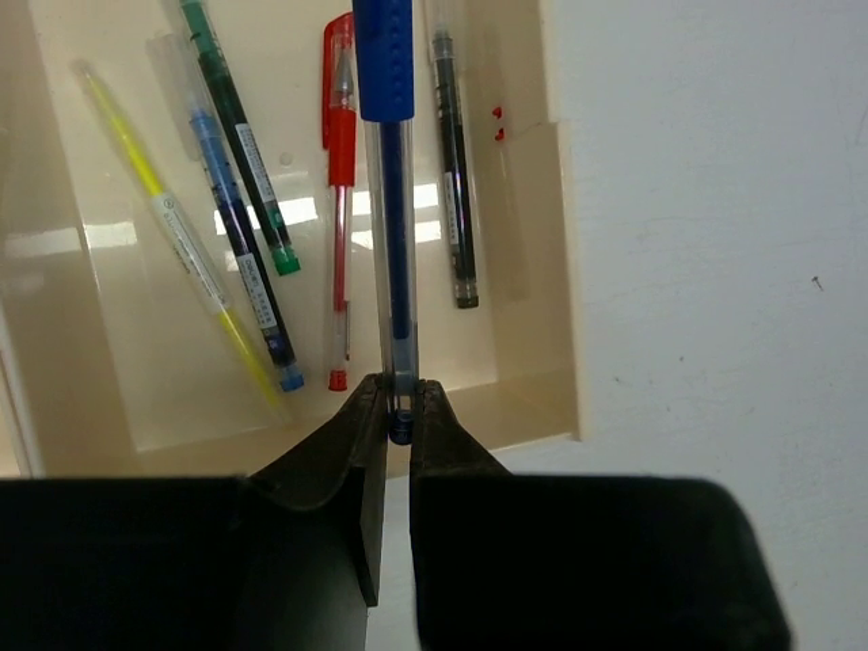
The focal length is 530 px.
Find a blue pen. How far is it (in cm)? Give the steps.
Position in the image: (170, 53)
Edges: (163, 36), (300, 386)
Apparent span = √((300 − 163)² + (386 − 36)²) = 376 px
True span ≈ 14.3 cm
Distance = focal length × true span ÷ apparent span = 530 × 14.3 ÷ 376 = 20.2 cm
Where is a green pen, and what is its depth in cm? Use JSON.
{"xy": [212, 61], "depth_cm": 19.6}
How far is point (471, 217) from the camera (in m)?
0.234
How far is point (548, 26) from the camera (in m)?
0.157
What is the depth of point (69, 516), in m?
0.033
